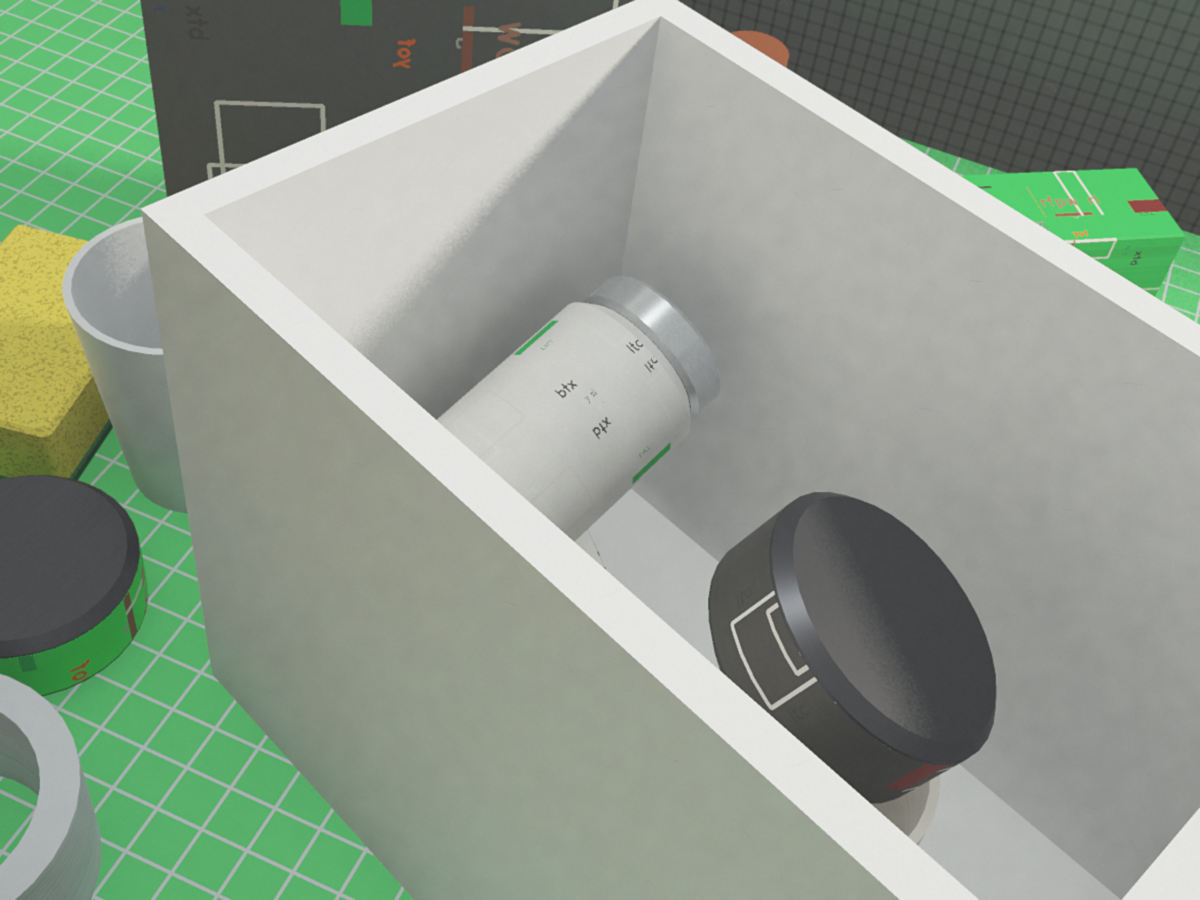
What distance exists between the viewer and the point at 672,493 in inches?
24.06

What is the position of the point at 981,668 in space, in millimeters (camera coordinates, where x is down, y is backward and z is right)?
(62, -416, 109)

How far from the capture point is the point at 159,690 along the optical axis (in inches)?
21.39

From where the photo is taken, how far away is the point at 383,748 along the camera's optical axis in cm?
45.0

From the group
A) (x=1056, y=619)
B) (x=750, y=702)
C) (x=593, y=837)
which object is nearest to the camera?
(x=750, y=702)

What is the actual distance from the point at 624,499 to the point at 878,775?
0.26 m

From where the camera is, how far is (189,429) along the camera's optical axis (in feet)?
1.45

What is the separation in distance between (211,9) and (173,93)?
0.04 m

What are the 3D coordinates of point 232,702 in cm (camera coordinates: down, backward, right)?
(9.4, -54.3, -13.6)

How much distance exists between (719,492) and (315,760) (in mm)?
190

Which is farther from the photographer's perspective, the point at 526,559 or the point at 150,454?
the point at 150,454

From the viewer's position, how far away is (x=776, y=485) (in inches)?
21.94

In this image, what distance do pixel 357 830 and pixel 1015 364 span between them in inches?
10.67

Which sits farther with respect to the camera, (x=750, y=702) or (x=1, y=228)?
(x=1, y=228)

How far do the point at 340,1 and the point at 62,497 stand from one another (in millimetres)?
224

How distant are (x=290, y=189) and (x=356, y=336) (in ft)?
0.24

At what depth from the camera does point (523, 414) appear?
1.553 ft

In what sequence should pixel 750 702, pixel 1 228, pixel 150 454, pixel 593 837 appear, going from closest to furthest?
1. pixel 750 702
2. pixel 593 837
3. pixel 150 454
4. pixel 1 228

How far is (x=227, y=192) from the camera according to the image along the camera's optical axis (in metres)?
0.40

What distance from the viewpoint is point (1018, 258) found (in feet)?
1.39

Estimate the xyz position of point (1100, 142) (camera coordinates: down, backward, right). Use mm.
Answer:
(-188, -895, 306)

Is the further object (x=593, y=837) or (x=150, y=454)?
(x=150, y=454)

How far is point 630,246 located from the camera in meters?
0.55
